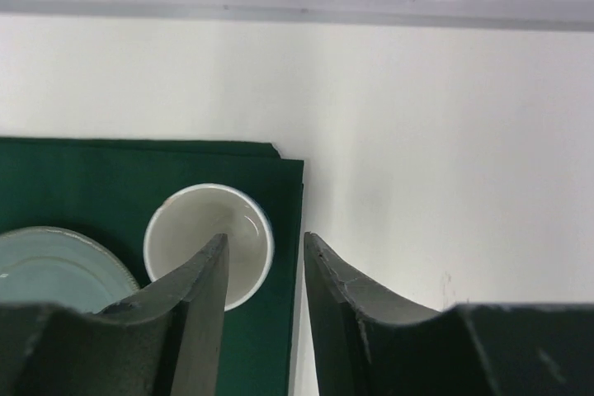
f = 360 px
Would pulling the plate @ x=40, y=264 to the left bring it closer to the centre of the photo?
no

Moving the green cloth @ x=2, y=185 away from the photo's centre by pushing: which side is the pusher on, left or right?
right

